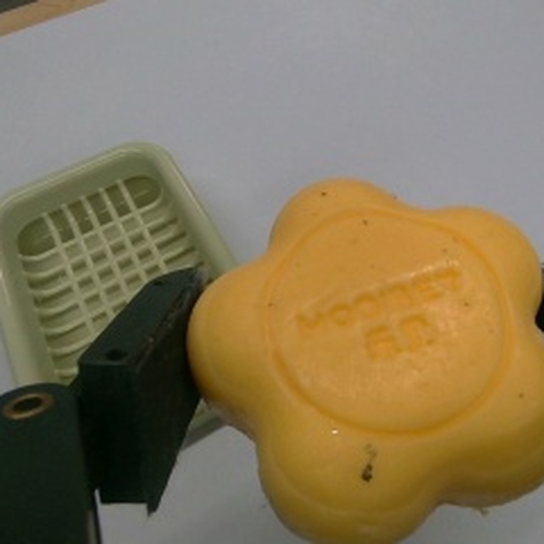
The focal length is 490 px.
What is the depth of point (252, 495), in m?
0.173
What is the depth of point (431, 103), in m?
0.271
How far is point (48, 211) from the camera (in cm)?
21.5
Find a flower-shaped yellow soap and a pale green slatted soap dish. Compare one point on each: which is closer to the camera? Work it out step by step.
Flower-shaped yellow soap: at (375, 361), depth ≈ 7.0 cm
Pale green slatted soap dish: at (105, 225), depth ≈ 21.7 cm
Depths: 7.0 < 21.7
Answer: flower-shaped yellow soap
